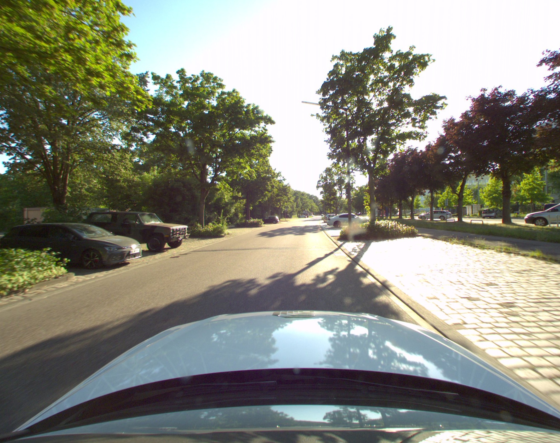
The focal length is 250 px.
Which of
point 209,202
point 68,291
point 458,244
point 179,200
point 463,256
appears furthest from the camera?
point 209,202

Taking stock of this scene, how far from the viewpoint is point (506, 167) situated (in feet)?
58.9

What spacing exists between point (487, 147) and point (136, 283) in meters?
23.7

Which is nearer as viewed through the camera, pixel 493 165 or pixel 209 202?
pixel 493 165

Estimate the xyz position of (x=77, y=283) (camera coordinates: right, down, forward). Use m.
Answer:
(-5.19, 1.56, 6.79)

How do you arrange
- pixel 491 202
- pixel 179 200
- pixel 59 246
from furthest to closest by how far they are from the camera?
1. pixel 491 202
2. pixel 179 200
3. pixel 59 246

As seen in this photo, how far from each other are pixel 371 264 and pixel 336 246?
5.05 meters

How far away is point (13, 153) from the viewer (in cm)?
1604

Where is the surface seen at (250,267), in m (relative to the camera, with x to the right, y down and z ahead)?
(-0.90, 1.37, 7.83)

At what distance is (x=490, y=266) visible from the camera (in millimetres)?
6291

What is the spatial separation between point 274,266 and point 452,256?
5.56 metres

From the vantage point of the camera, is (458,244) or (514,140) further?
(514,140)

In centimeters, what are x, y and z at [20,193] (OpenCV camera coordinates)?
(-4608, -496, 4682)

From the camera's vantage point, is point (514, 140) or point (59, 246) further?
point (514, 140)

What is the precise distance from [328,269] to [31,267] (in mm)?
7656

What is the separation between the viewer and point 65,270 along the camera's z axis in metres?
7.33

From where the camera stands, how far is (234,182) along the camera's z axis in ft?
111

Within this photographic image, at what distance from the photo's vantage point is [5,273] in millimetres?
6029

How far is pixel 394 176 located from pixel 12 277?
129ft

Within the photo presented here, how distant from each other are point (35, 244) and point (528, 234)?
18.7m

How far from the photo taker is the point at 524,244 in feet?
29.3

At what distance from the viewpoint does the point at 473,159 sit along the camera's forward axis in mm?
20978

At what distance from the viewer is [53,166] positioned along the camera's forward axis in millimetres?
19309
